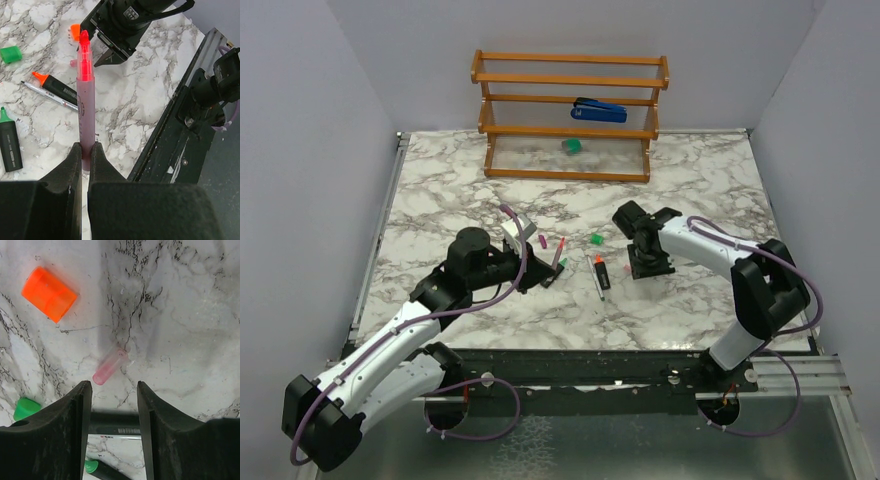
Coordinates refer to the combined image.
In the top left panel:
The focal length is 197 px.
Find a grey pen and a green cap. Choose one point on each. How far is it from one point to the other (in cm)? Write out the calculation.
Grey pen: at (50, 96), depth: about 34.1 cm
Green cap: at (10, 54), depth: about 33.2 cm
Gap in the image plane: about 9.7 cm
Depth gap = 34.1 - 33.2 = 0.9 cm
Straight-line distance = sqrt(gap in the image plane^2 + depth gap^2) = sqrt(9.7^2 + 0.9^2) = 9.7 cm
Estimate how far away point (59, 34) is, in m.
0.401
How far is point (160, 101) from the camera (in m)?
0.454
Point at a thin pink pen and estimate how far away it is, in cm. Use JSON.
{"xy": [86, 100], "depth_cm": 12.1}
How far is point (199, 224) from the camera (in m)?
0.030
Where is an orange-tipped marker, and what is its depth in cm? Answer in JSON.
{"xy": [56, 88], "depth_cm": 34.4}
